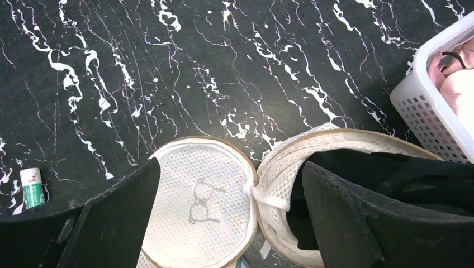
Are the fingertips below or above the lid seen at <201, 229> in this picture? above
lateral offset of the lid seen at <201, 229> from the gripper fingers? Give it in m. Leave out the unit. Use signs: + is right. -0.037
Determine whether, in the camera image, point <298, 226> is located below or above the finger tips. below
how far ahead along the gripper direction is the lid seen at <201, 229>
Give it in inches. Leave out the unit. 0.8
